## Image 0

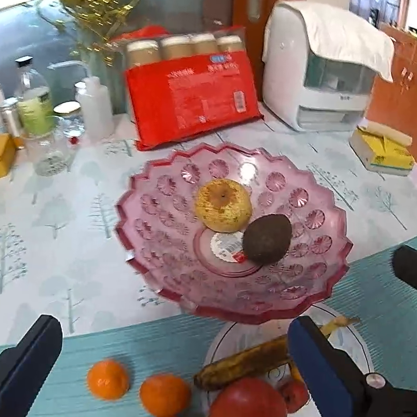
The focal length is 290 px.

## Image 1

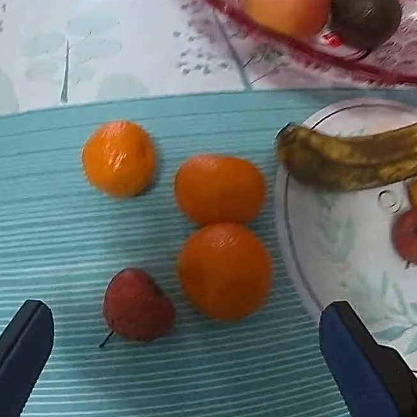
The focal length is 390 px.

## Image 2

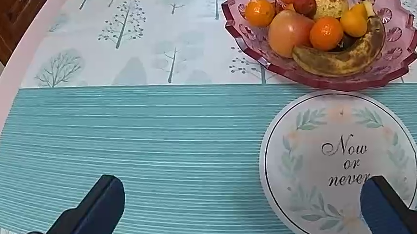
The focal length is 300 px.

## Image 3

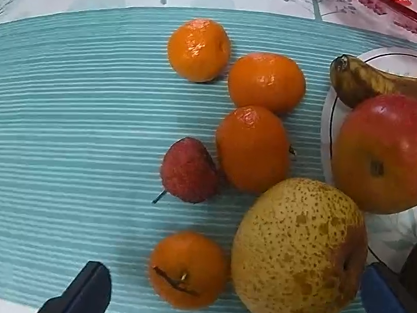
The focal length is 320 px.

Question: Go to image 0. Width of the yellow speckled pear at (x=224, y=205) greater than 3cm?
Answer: yep

